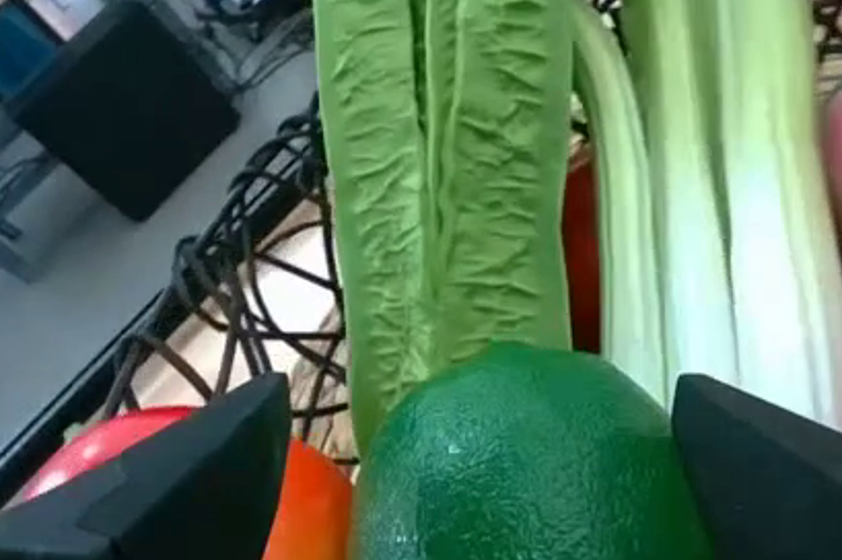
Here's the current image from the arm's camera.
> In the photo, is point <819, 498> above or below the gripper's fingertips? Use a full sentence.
In the photo, point <819, 498> is below the gripper's fingertips.
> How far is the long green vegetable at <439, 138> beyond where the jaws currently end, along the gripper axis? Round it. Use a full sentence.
Along where the gripper points, the separation between its tips and the long green vegetable at <439, 138> is 7 centimetres.
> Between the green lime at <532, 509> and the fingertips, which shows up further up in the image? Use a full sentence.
In the image, the fingertips appear further up.
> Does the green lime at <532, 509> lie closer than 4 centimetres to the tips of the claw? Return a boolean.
true
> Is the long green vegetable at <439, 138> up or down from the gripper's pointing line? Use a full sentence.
In the gripper's frame, the vertical direction toward the long green vegetable at <439, 138> is up.
